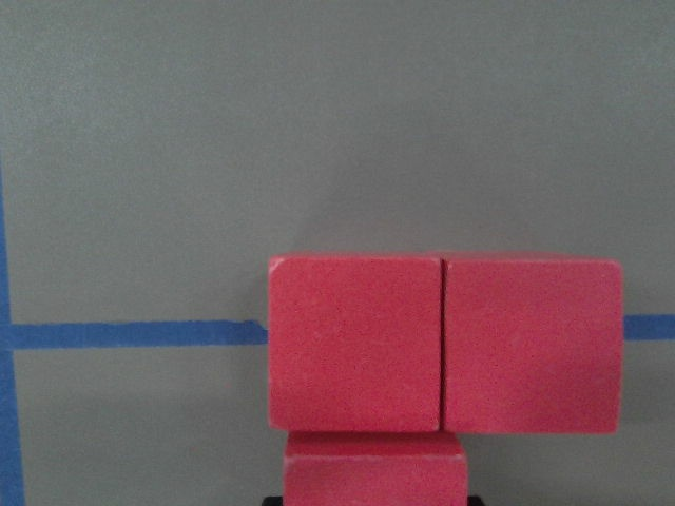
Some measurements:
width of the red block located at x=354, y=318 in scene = 4.9 centimetres
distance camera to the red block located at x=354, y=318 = 14.1 centimetres
